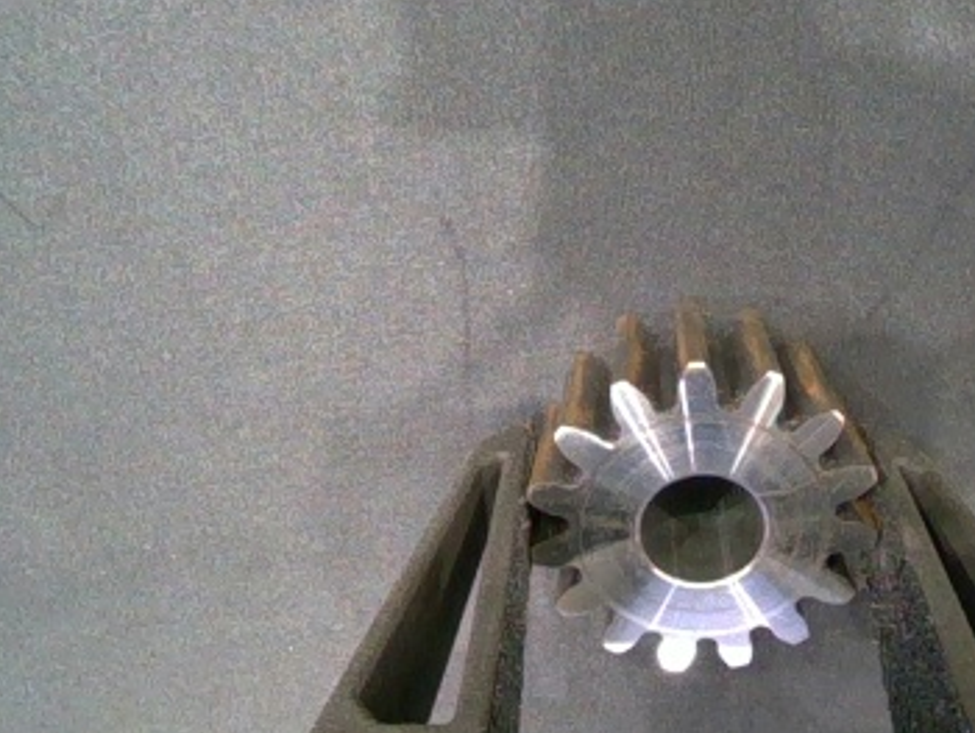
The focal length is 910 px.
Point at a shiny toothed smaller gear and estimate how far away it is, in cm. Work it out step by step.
Pixel: (700, 542)
Endpoints: (591, 612), (817, 413)
Size in pixels = sqrt((817 - 591)**2 + (612 - 413)**2) = 301 px
True size ~ 3.7 cm
Depth = focal length * true size / size in pixels = 910 * 3.7 / 301 = 11.2 cm
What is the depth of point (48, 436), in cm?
13.5
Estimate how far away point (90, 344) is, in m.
0.128
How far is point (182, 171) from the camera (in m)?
0.116
